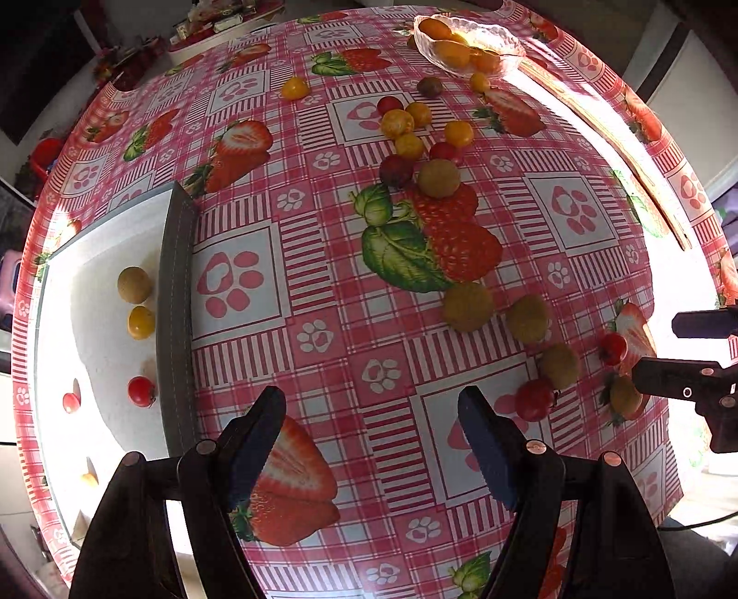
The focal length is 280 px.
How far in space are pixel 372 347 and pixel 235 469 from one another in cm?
9.7

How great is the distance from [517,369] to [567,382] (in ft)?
0.102

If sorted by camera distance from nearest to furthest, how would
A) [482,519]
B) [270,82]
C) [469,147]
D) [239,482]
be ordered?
[239,482] → [482,519] → [469,147] → [270,82]

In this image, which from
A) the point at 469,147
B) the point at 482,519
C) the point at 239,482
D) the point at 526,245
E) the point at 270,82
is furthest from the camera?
the point at 270,82

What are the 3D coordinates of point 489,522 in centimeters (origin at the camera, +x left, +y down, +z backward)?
(-6.9, 12.1, -12.2)

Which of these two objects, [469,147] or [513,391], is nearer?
[513,391]

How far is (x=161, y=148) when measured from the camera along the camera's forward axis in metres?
0.203

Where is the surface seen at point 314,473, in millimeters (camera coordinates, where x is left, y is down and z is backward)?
(31, 86, -134)

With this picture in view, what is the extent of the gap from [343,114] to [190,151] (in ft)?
0.488

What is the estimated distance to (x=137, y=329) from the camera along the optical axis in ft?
0.447

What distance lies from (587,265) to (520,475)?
0.555ft

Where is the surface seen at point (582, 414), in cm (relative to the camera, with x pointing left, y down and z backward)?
(-13.3, 6.3, -13.5)

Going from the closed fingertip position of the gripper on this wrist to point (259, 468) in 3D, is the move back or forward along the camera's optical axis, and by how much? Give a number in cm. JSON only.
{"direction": "back", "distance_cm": 5.2}

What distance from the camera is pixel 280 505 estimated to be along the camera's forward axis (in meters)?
0.129

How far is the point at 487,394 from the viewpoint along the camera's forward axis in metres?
0.142

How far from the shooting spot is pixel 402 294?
156 millimetres

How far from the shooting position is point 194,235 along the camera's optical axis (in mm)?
170

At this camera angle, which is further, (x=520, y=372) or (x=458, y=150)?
(x=458, y=150)

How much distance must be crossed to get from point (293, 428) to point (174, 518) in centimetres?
12.2

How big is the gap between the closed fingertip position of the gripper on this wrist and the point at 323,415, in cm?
3.3

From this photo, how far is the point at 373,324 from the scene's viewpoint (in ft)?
0.501

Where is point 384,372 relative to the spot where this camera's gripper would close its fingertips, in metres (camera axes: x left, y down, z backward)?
(-0.007, -0.004, -0.016)

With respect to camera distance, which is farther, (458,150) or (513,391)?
(458,150)

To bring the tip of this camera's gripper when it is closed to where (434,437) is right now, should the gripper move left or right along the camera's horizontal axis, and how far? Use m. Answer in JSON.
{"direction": "right", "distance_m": 0.033}

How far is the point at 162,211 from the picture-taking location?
0.541 ft

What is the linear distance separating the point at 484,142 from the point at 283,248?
0.175m

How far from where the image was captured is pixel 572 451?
5.11 inches
